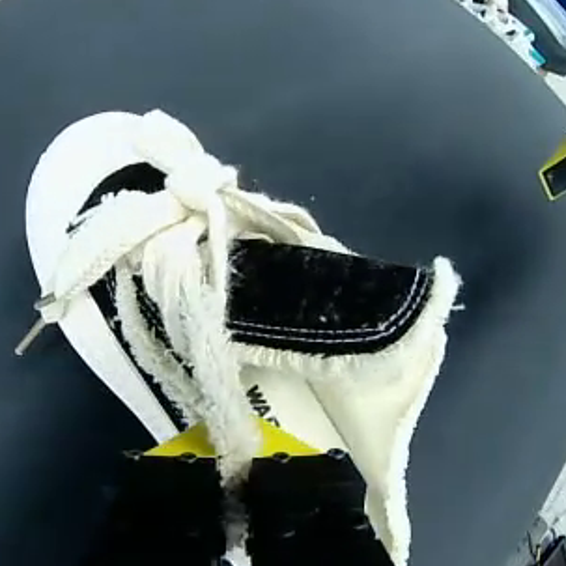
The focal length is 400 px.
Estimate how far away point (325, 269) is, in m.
0.119
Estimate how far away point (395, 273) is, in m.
0.115
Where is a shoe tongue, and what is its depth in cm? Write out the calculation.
Location: (297, 297)
Endpoints: (319, 353), (333, 253)
Size in pixels = √((333 − 319)² + (353 − 253)²) = 101 px
Actual size ≈ 3.1 cm
Distance from the camera = focal length × actual size / size in pixels = 400 × 3.1 / 101 = 12.3 cm
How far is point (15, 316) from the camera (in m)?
0.200
